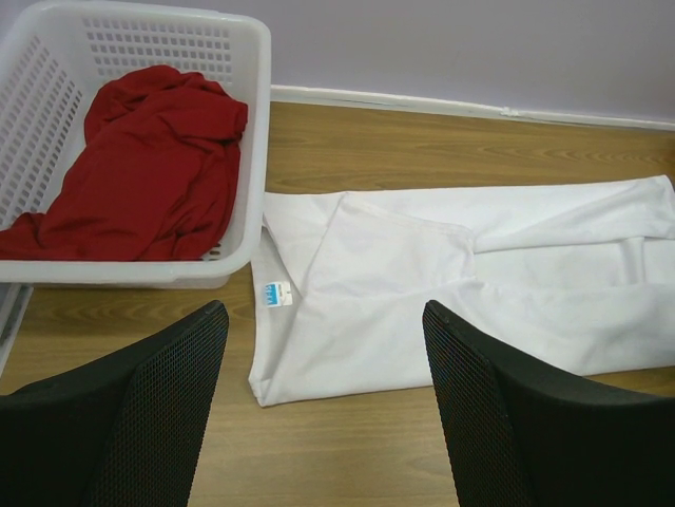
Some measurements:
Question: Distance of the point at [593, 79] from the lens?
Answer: About 0.595 metres.

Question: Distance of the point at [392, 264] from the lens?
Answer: About 0.451 metres.

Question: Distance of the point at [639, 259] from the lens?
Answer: About 0.504 metres.

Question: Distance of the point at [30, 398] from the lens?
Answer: About 0.066 metres.

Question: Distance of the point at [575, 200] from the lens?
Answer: About 0.541 metres.

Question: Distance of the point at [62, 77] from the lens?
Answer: About 0.474 metres.

